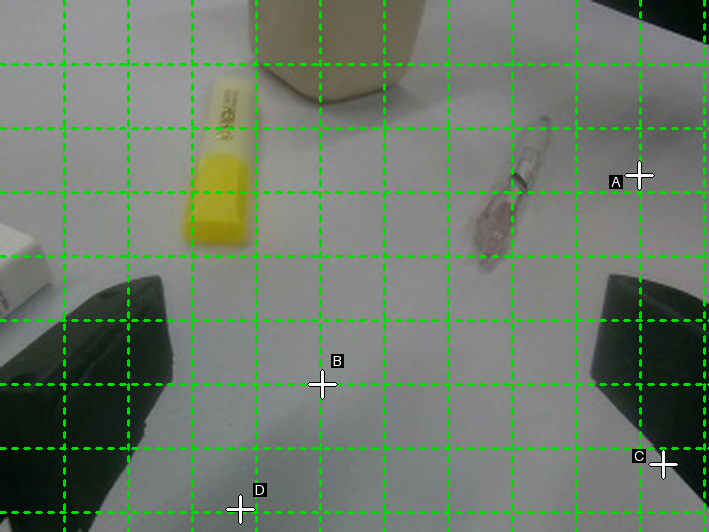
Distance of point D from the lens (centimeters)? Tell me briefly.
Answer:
12.4 cm, roughly.
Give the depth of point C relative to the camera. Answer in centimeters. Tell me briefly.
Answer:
It's 15.5 cm away.
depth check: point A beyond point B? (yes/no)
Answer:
Yes
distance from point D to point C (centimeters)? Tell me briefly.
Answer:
approx 13.1 cm
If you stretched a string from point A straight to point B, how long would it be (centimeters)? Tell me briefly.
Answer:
About 23.1 cm.
